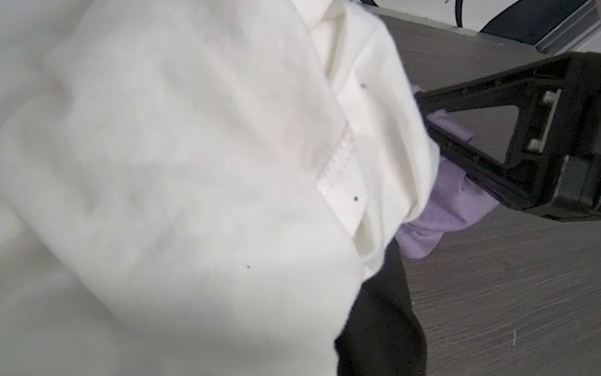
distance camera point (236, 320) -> Roughly 11.3cm.
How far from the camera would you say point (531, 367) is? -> Roughly 34.5cm.
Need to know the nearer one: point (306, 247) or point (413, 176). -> Point (306, 247).
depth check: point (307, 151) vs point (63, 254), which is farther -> Point (307, 151).
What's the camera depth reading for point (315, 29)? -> Roughly 14.3cm.
